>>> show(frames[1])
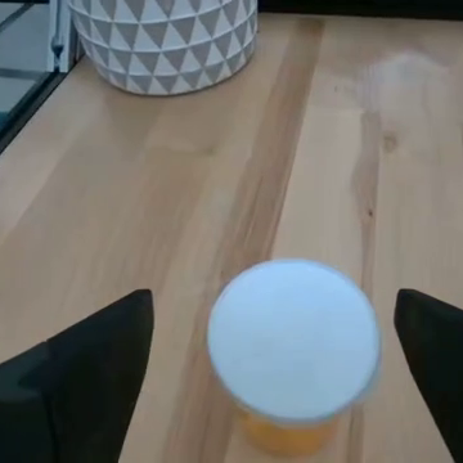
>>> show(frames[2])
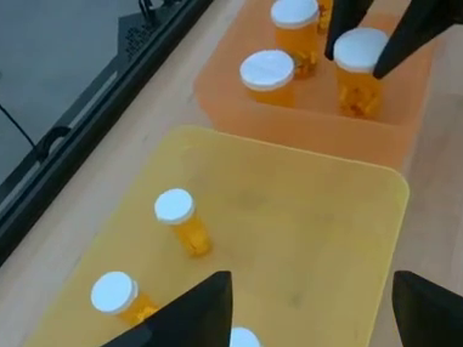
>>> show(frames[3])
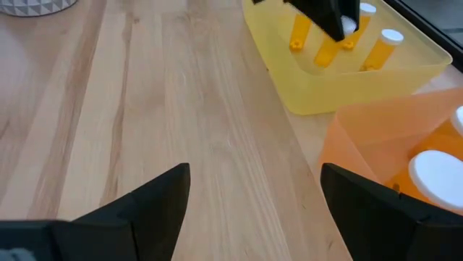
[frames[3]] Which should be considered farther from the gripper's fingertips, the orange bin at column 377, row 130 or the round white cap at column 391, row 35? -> round white cap
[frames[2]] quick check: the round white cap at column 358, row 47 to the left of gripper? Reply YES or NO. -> NO
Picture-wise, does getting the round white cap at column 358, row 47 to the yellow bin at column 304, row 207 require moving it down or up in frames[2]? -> down
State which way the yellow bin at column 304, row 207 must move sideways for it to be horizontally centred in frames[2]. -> left
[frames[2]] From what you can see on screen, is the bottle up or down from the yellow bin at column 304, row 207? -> up
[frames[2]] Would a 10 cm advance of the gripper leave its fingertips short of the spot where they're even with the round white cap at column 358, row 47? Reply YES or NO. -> YES
